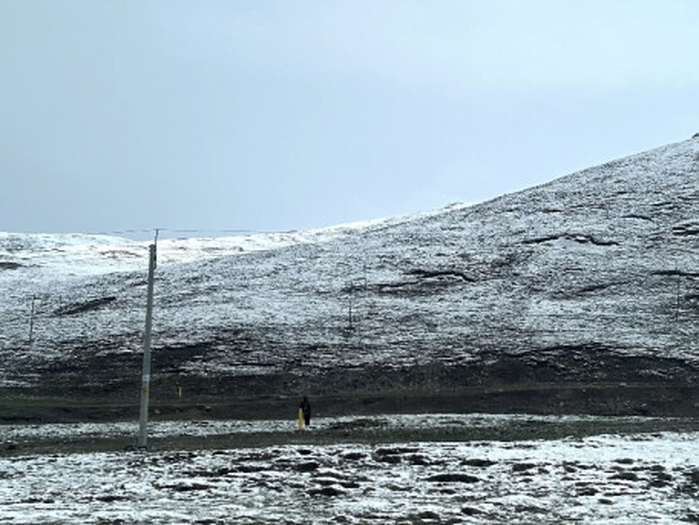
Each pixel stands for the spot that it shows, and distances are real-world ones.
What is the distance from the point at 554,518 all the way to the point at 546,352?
43.4m

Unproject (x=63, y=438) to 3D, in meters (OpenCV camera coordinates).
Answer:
(-10.67, 6.58, 39.32)

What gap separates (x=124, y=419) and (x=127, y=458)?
15665 millimetres

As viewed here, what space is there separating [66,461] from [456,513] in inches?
548

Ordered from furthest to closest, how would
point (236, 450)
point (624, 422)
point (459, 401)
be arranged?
point (459, 401), point (624, 422), point (236, 450)

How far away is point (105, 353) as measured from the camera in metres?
68.7

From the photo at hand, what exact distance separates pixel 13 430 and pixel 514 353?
3241 cm

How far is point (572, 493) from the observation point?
24055 mm

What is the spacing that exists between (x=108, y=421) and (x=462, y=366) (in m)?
23.7

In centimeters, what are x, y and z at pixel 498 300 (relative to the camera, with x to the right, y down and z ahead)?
(1171, 297, 7941)

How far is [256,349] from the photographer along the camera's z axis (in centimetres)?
6827

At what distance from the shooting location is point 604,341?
66.7 m

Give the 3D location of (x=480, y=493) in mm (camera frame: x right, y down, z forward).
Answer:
(3111, 5450, 24183)

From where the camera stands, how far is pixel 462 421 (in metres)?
41.5

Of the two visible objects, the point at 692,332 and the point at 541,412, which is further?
the point at 692,332

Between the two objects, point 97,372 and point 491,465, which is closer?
point 491,465

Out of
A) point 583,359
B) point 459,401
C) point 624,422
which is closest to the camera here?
point 624,422

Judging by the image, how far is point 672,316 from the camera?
73.4 meters

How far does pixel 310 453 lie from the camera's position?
100 feet

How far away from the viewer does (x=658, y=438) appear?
109ft

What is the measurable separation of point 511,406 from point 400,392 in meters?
8.61

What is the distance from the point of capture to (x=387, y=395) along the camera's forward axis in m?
53.8

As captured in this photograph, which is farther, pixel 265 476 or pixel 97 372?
pixel 97 372
